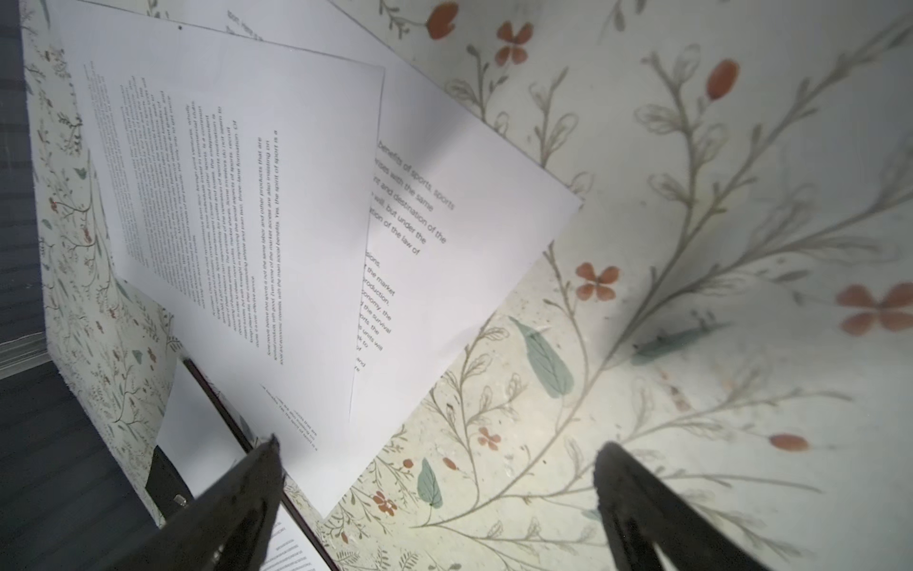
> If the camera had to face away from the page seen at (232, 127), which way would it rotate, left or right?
right
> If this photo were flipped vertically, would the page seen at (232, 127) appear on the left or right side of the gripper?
left
